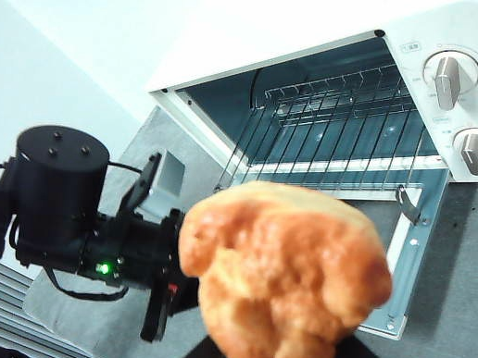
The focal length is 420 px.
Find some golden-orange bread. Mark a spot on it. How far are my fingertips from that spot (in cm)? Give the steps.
Where the fingertips would meet: at (281, 320), depth ≈ 12.3 cm
Golden-orange bread: at (287, 261), depth ≈ 8.5 cm
Forward = object depth - fingertip depth = 8.5 - 12.3 = -3.8 cm
Right of the fingertips ≈ 0.1 cm
Down from the fingertips ≈ -2.1 cm
Straight-line distance = √(forward² + right² + down²) = √((-3.8)² + 0.1² + (-2.1)²) = 4.3 cm
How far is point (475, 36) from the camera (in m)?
0.254
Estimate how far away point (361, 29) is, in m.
0.286
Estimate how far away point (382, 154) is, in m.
0.464
